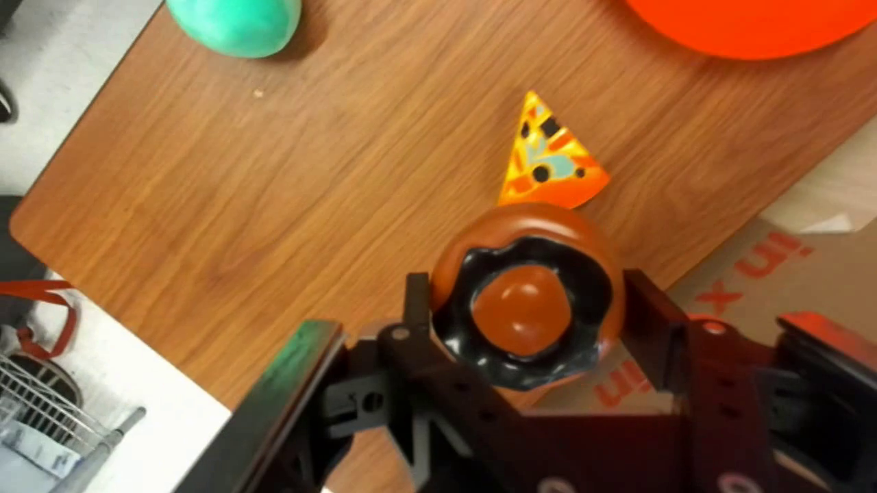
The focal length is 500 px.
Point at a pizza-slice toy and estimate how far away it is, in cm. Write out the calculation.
Pixel: (556, 175)
Edges: (513, 147), (605, 171)
Size in pixels = √((605 - 513)² + (171 - 147)²) = 95 px
Real size ≈ 5.4 cm
Depth = focal length × real size / size in pixels = 500 × 5.4 / 95 = 28.4 cm
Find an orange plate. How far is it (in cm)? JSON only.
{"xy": [747, 29], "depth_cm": 26.9}
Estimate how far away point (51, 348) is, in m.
1.134
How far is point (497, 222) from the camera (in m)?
0.158
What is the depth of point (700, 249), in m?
0.311
